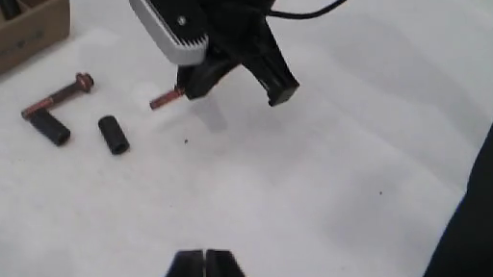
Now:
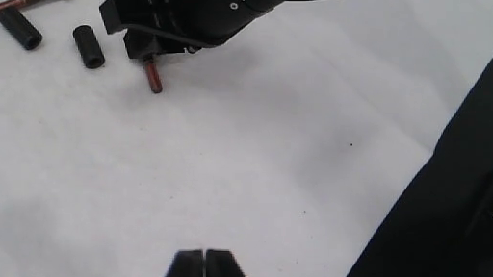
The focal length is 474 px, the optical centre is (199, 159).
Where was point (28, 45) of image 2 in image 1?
[58, 142]
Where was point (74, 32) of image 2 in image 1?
[99, 123]
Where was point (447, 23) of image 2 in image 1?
[457, 60]
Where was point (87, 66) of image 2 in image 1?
[113, 153]
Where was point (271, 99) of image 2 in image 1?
[293, 159]
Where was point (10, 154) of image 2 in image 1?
[50, 247]
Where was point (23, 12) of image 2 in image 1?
[51, 111]
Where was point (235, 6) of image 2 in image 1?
moved
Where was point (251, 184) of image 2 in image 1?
[285, 246]
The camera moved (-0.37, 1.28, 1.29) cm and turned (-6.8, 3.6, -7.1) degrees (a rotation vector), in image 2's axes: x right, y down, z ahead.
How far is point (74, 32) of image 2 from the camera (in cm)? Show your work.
Same point in image 1: (99, 123)
Lens distortion: small
With the camera's turn undone = (99, 123) rotated by (6.8, -3.6, 7.1) degrees = (74, 50)
Disparity in y = 50 - 32 = 18 px
Pixels from centre = 50 - 159 = -109 px
Depth = (focal length × move down - pixels from centre × move ahead) / disparity = (474 × 1.28 - (-109) × 1.29) / 18 = (606.72 - (-140.61)) / 18 = 747.33 / 18 = 41.5 cm
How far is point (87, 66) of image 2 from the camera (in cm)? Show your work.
Same point in image 1: (113, 153)
Lens distortion: small
With the camera's turn undone = (113, 153) rotated by (6.8, -3.6, 7.1) degrees = (86, 83)
Disparity in y = 83 - 66 = 17 px
Pixels from centre = 83 - 159 = -76 px
Depth = (focal length × move down - pixels from centre × move ahead) / disparity = (474 × 1.28 - (-76) × 1.29) / 17 = (606.72 - (-98.04)) / 17 = 704.76 / 17 = 41.5 cm
